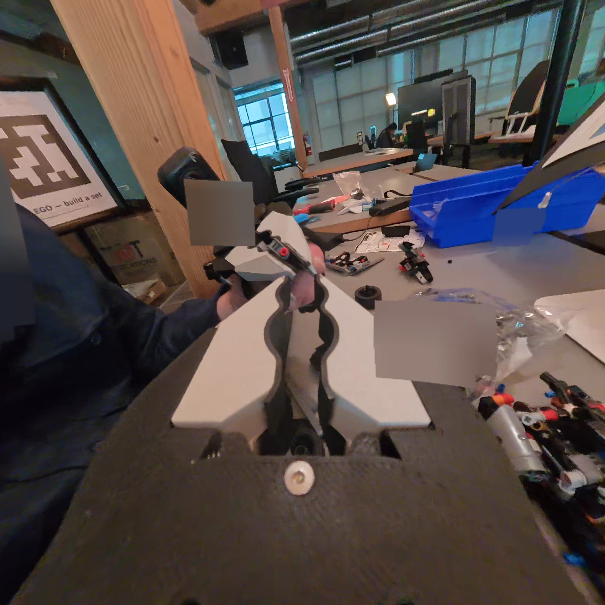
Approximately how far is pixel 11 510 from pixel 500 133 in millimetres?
4276

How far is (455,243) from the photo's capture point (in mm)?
536

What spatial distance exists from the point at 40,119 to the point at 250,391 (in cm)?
89.0

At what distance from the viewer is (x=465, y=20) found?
15.863 ft

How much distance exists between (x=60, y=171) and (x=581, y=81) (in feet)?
21.789

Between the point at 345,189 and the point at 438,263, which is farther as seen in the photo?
the point at 345,189

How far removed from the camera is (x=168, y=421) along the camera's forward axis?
0.063 metres

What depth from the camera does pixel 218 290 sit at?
41.4cm

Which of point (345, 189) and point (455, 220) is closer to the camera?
point (455, 220)

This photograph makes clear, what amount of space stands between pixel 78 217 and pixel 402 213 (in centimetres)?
86.1

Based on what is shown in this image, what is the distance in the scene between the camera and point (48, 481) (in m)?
0.214

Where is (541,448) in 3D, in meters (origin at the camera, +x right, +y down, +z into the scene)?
(0.165, 0.101, 0.176)

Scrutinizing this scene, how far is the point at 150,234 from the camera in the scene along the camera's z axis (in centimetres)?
254.5

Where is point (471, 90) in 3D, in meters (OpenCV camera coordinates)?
(0.850, -1.069, 1.279)

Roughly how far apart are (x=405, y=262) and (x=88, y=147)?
82.6 centimetres

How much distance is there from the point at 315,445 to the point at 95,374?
270 millimetres

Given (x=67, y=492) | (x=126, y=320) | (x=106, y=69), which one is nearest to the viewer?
(x=67, y=492)

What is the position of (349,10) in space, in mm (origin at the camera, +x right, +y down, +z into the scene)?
(776, -4835, 4208)

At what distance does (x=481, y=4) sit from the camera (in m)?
4.396

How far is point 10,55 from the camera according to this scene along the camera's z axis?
5.962 ft

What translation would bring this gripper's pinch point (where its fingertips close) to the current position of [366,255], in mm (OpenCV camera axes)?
(154, -98, 458)

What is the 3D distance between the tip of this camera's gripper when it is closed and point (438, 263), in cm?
44.4

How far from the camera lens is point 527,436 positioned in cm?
17.7

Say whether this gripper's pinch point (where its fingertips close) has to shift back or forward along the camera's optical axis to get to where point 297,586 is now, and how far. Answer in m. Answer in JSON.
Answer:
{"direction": "back", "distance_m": 0.115}

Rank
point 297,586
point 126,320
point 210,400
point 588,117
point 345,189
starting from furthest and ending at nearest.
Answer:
point 345,189 → point 588,117 → point 126,320 → point 210,400 → point 297,586

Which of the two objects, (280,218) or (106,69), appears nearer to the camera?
(280,218)

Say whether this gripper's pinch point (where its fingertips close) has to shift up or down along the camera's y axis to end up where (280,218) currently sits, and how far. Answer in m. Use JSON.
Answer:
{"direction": "up", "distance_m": 0.057}
